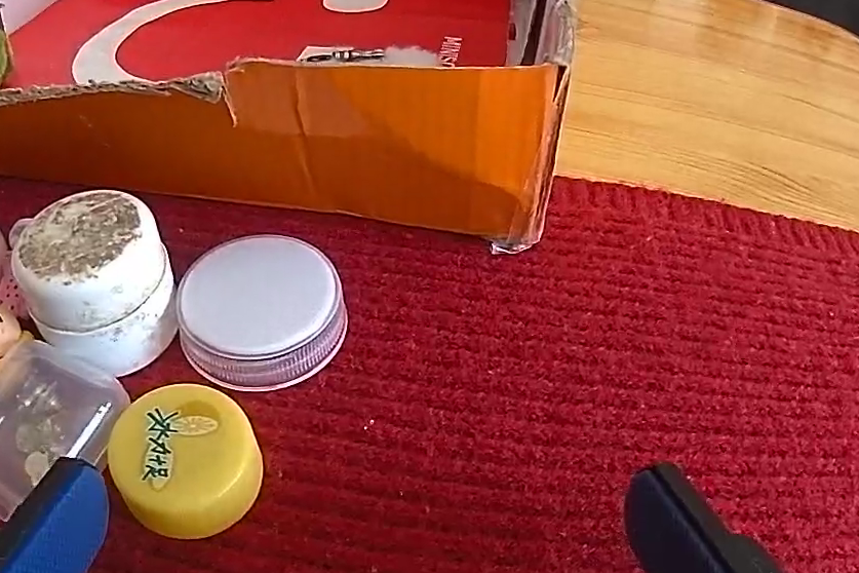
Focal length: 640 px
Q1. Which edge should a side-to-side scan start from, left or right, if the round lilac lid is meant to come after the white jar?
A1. left

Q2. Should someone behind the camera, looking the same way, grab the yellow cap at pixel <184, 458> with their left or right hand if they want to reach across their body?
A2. right

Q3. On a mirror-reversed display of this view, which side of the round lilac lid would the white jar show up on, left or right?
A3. right

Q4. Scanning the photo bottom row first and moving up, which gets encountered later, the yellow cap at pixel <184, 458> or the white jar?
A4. the white jar

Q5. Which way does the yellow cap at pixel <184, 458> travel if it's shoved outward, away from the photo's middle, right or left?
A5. left

